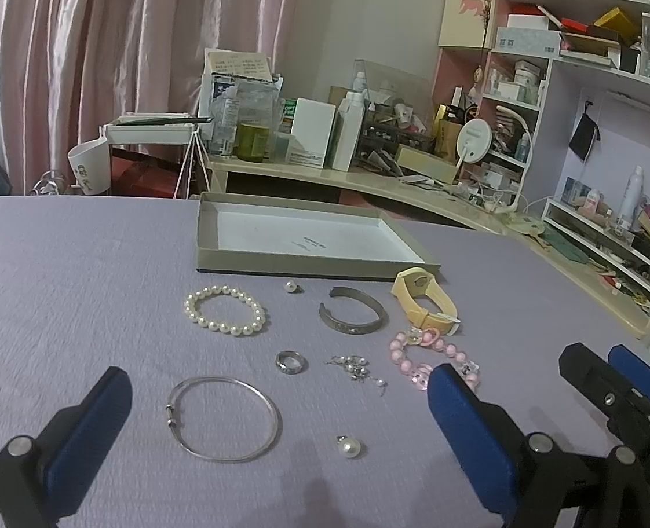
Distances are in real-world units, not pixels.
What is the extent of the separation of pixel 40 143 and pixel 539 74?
5.554 ft

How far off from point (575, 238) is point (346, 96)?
88.4cm

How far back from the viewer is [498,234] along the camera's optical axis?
2.552 feet

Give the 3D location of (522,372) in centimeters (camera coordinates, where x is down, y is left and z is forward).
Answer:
(10.9, -20.8, 31.7)

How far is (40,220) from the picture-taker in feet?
1.20

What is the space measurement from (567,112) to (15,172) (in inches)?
73.59

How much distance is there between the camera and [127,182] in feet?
2.36

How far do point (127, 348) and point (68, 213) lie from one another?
0.30 meters

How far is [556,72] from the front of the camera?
83.8cm

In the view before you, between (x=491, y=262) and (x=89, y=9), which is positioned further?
(x=89, y=9)

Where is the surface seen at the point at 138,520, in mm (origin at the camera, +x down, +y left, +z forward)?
(131, 90, 127)

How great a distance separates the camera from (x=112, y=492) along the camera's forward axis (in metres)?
0.13

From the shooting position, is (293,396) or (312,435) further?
(293,396)

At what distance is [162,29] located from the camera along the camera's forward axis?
0.83 m

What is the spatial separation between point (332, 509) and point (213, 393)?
0.11 m

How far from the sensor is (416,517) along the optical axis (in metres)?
0.17

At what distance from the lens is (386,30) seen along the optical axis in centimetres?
115.7

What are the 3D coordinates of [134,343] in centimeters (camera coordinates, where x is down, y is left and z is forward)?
(6.0, 14.4, 23.8)

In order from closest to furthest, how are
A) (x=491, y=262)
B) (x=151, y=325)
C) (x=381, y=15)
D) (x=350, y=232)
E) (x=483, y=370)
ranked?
(x=151, y=325) < (x=483, y=370) < (x=350, y=232) < (x=491, y=262) < (x=381, y=15)

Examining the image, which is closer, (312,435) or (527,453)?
(527,453)

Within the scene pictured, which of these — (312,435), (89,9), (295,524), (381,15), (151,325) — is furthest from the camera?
(381,15)

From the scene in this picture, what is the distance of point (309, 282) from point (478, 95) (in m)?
1.16

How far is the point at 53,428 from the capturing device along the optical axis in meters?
0.06
